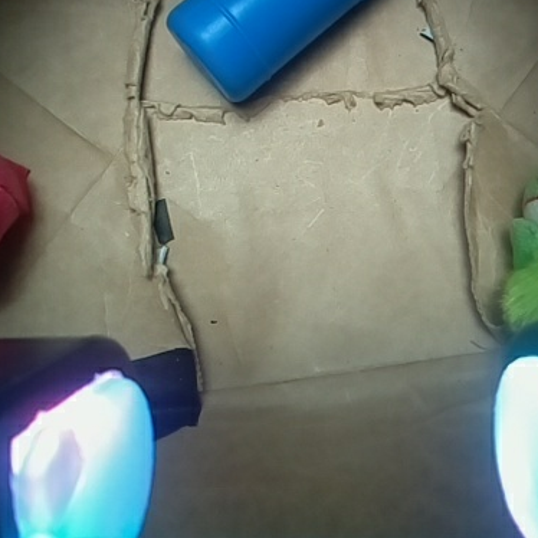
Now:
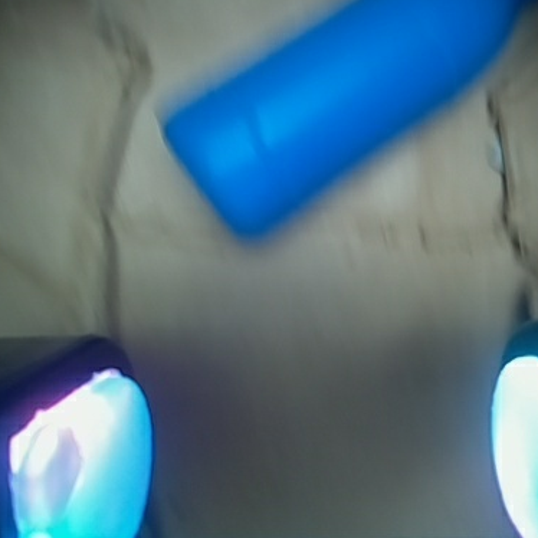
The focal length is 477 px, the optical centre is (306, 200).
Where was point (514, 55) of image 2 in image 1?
out of view
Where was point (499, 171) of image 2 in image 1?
[431, 41]
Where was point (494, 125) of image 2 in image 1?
[420, 6]
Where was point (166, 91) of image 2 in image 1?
[173, 11]
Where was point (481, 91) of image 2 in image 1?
out of view
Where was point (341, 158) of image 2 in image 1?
[291, 27]
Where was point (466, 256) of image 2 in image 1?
[411, 108]
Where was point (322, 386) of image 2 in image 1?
[307, 212]
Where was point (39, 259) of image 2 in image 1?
[98, 136]
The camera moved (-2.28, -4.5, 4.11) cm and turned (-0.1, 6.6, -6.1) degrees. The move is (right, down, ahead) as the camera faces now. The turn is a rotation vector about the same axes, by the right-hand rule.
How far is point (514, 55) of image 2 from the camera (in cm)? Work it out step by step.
Same point in image 1: out of view, so can't triangulate
Estimated depth: about 12.9 cm
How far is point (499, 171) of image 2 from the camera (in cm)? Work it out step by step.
Same point in image 1: (431, 41)
Lens distortion: small
Without the rotation = (431, 41) rotated by (0.1, -6.6, 6.1) degrees = (390, 55)
Shift in y = 55 - 171 = -116 px
Pixels from centre = 55 - 200 = -145 px
Depth = (focal length * move down - pixels from centre * move ahead) / shift = (477 * (-4.5) - (-145) * 4.11) / (-116) = (-2146.5 - (-595.95)) / (-116) = -1550.55 / (-116) = 13.4 cm
